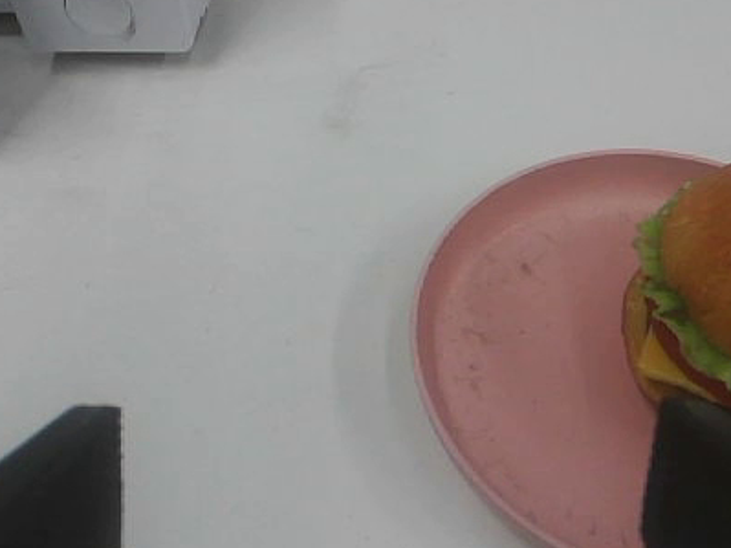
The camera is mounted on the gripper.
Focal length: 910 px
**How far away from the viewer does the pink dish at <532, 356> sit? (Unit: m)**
Estimated at 0.400m.

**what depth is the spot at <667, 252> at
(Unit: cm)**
Depth: 34.4cm.

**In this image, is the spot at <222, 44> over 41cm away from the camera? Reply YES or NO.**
YES

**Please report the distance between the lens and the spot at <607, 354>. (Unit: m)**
0.400m or so.

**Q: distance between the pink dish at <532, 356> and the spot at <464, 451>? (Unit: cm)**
About 5.6cm.

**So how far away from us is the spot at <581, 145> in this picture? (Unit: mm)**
483mm from the camera.

